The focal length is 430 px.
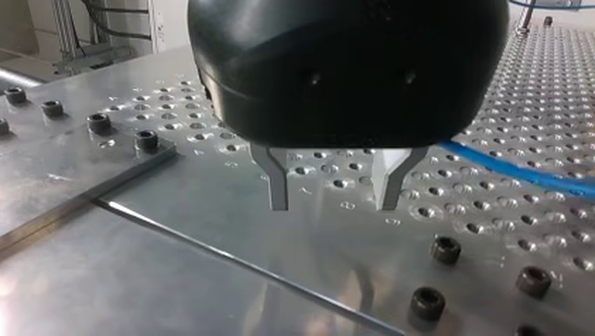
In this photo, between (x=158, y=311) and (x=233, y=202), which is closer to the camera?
(x=158, y=311)

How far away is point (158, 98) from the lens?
10.53 inches

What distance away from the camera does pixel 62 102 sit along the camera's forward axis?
0.821 ft

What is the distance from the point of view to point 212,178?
192 mm

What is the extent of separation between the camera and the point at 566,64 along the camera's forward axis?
0.435 metres

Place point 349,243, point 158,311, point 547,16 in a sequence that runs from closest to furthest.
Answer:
point 158,311 → point 349,243 → point 547,16

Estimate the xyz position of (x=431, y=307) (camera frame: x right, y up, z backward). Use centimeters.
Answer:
(4.1, -4.2, -12.9)

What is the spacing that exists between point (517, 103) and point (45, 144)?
0.990 feet

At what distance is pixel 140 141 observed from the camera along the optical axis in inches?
7.80

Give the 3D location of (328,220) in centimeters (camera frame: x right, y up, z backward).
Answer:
(1.2, -2.1, -17.1)

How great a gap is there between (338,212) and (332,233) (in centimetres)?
1.5

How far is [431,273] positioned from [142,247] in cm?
10.1

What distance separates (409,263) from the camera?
15.3 centimetres

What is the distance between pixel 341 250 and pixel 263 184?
0.172 feet

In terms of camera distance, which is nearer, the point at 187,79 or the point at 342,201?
the point at 342,201

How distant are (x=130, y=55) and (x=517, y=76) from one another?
197.9 cm

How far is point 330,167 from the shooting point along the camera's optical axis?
21.1 cm

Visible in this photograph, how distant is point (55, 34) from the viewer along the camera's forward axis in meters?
2.276

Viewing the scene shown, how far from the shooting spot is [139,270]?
0.457ft

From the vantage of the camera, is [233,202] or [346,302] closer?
[346,302]

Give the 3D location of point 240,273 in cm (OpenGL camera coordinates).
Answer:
(-1.9, -3.5, -14.2)

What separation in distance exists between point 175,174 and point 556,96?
302 mm

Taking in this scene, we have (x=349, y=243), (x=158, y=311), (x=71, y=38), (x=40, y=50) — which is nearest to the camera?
(x=158, y=311)
